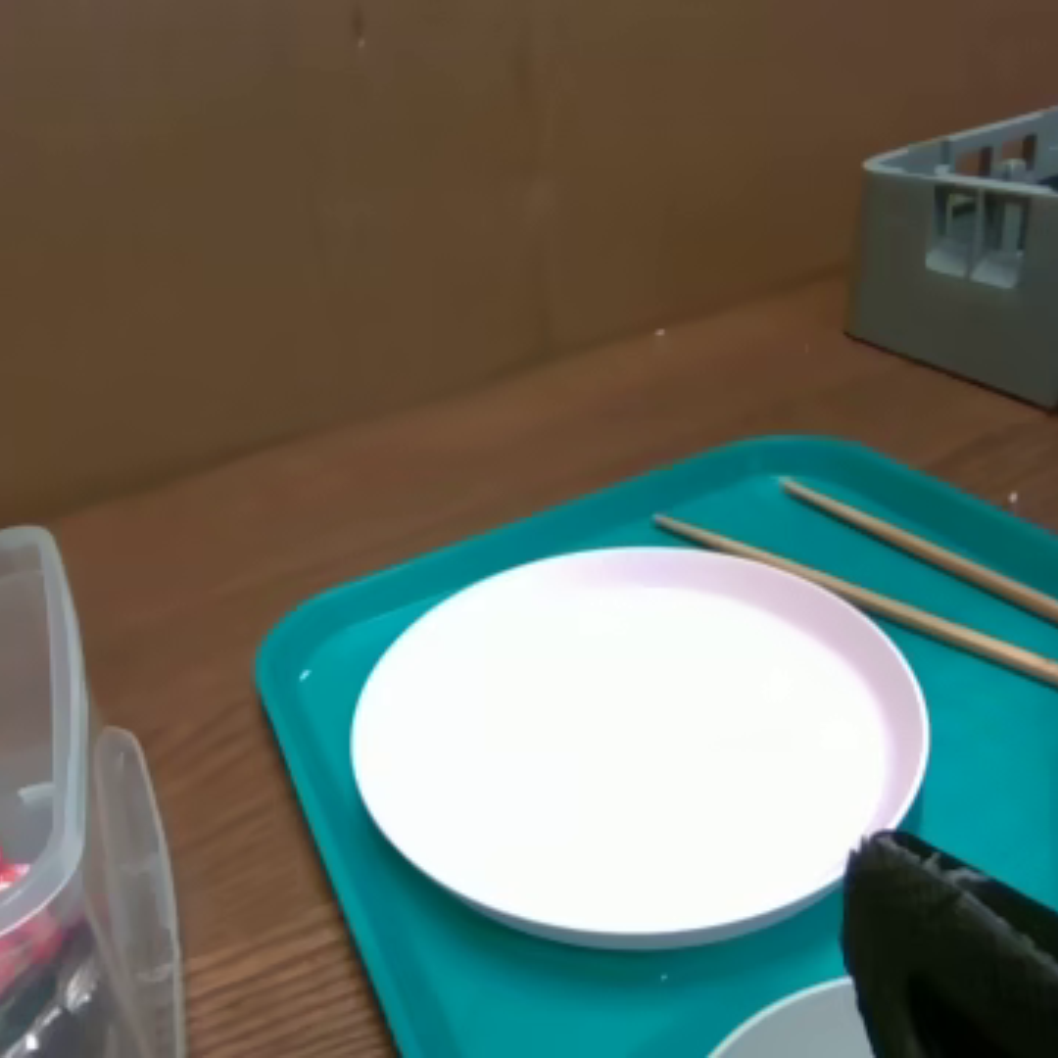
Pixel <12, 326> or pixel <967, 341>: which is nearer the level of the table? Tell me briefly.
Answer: The one that's lower is pixel <967, 341>.
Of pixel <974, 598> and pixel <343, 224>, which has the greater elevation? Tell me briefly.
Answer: Of pixel <974, 598> and pixel <343, 224>, pixel <343, 224> is higher.
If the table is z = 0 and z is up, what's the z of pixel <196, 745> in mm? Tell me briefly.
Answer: Pixel <196, 745> is 0 millimetres above the table.
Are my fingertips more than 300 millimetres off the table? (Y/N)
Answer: N
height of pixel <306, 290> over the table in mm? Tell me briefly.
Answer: Measured up from the table, pixel <306, 290> is at 93 millimetres.
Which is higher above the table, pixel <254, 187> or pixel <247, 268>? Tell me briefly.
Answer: The one that's higher is pixel <254, 187>.
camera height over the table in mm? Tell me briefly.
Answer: The camera is 244 millimetres above the table.
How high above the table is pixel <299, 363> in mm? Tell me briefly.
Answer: Pixel <299, 363> is 49 millimetres above the table.
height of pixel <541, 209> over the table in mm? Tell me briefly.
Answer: Pixel <541, 209> is 103 millimetres above the table.
